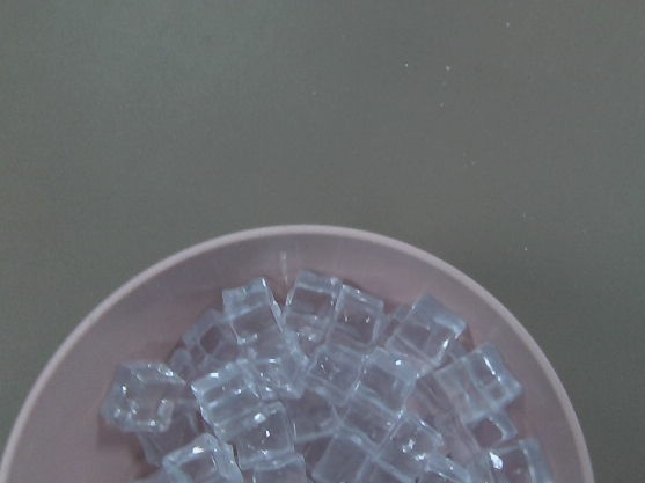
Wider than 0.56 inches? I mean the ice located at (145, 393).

yes

